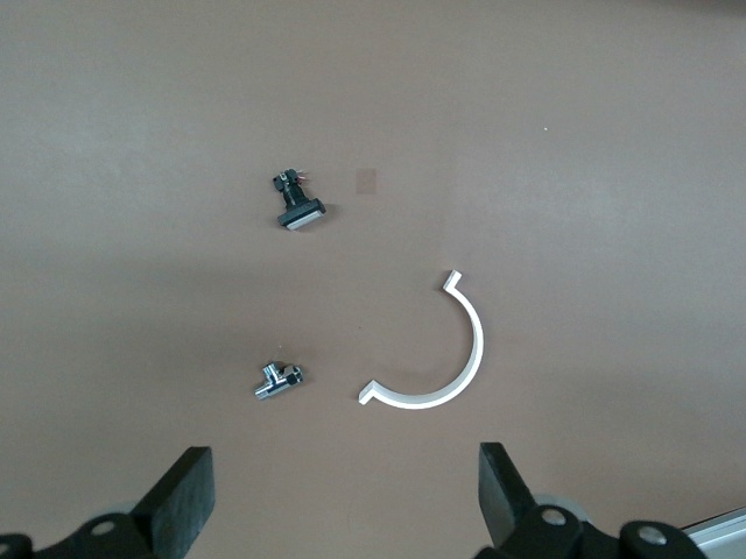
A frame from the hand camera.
the curved strip camera distance = 21.4 in
sideways offset of the curved strip from fingertips = right 0.4 in
